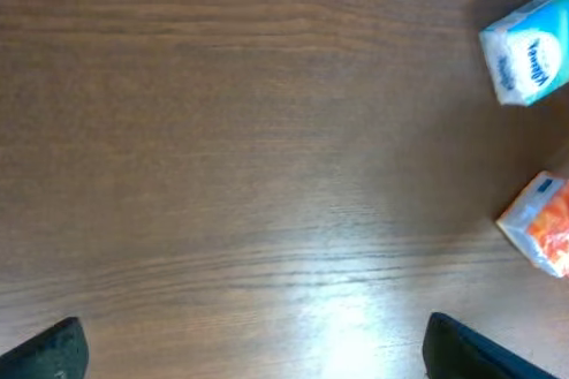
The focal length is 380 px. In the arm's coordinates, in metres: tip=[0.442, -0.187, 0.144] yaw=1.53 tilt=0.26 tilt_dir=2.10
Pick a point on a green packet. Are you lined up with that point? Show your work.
Green packet: pixel (560, 35)
Where the gripper would land: (202, 183)
Offset right in the image: about 0.214 m
Offset up in the image: about 0.091 m
Image right, in the arm's axes = (cos(yaw), sin(yaw)) = (cos(1.53), sin(1.53)) = (0.041, 0.999)
Image up, in the arm's axes = (-sin(yaw), cos(yaw)) = (-0.999, 0.041)
Move = offset right * image right + offset up * image up = 0.214 * (0.041, 0.999) + 0.091 * (-0.999, 0.041) = (-0.082, 0.218) m
New position = tip + move = (0.442, -0.187) + (-0.082, 0.218) = (0.360, 0.031) m
Length of the move = sqrt((-0.082)^2 + 0.218^2) = 0.233 m
Lined up (within 0.02 m)? 0.233 >= 0.02, so no
